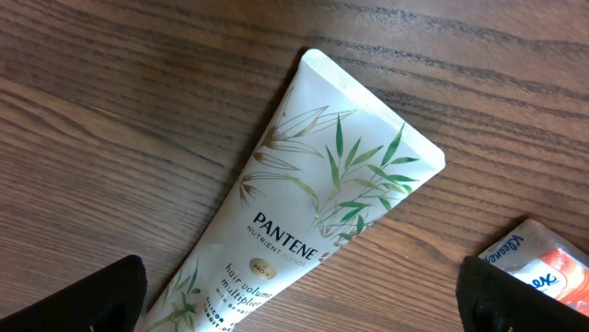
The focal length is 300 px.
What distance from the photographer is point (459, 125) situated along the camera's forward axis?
0.461 ft

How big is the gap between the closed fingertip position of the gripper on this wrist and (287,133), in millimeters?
55

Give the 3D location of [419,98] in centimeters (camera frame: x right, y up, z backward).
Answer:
(5.6, 3.1, -13.5)

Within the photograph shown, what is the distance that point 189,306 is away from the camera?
0.148 meters

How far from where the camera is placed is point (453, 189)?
156 mm

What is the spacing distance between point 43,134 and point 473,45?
20.1 cm

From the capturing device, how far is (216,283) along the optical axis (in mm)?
136

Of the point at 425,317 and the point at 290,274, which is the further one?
the point at 425,317

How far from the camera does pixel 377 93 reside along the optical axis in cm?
13.4

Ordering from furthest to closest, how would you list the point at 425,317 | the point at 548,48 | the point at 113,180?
1. the point at 425,317
2. the point at 113,180
3. the point at 548,48

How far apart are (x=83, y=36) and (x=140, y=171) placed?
64 millimetres

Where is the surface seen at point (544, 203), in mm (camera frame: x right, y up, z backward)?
(135, -20, -160)

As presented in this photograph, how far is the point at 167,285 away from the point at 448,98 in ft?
0.631

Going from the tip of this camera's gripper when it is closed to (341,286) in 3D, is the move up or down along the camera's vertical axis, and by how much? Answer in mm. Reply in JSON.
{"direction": "down", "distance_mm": 42}

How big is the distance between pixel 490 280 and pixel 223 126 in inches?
4.61

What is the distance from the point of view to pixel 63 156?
149 mm

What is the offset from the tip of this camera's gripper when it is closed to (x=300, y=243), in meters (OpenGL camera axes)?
(0.003, 0.001, -0.032)

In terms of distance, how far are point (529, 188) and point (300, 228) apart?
0.413 ft

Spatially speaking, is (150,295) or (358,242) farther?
(150,295)

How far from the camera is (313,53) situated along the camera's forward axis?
0.393 feet

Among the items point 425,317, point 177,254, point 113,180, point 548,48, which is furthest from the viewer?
point 425,317

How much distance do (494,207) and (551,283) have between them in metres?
0.048

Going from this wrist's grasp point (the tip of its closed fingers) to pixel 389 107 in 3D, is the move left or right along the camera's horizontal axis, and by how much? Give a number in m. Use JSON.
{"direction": "right", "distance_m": 0.044}

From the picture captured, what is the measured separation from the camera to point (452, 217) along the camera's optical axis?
164mm

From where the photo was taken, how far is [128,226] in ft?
0.552

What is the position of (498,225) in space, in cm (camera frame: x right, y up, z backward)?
(11.4, -3.3, -16.7)

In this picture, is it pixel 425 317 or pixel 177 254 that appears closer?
pixel 177 254
